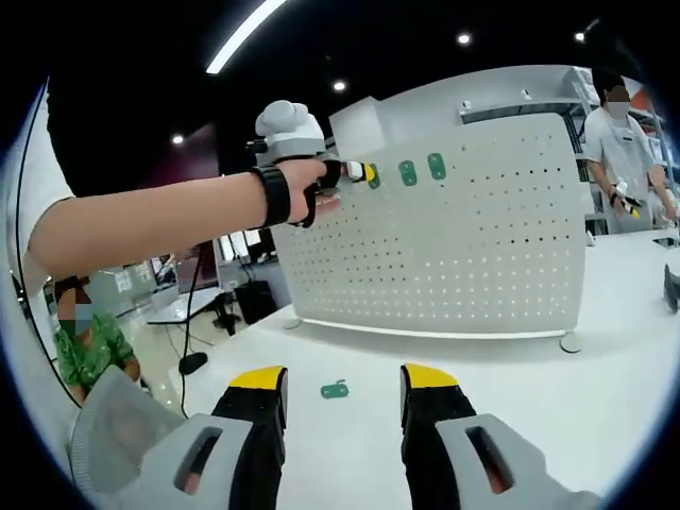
pixel [383, 113] depth estimate ... 248.9 centimetres
depth of pixel [352, 421] ... 25.6 centimetres
range to pixel [258, 120] ... 20.3 centimetres
